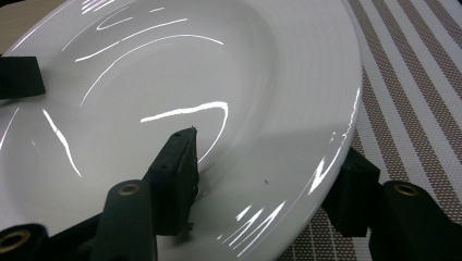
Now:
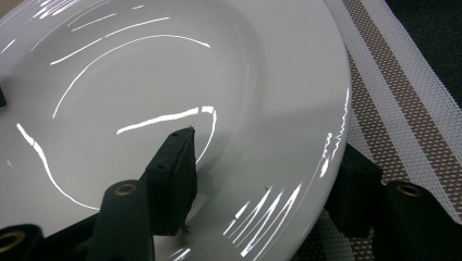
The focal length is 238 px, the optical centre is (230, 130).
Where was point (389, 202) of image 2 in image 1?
on the gripper
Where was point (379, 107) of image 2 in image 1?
out of view
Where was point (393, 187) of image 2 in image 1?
on the gripper
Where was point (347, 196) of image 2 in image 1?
on the gripper
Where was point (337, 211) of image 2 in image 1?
on the gripper
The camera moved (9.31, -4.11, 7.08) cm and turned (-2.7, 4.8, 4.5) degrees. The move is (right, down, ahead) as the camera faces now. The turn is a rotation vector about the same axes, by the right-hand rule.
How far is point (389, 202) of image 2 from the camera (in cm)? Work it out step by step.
Same point in image 1: it moves with the camera, so can't triangulate
Depth by eye ≈ 5.9 cm
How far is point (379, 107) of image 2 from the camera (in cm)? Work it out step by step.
Same point in image 1: out of view, so can't triangulate
Depth by eye ≈ 12.7 cm
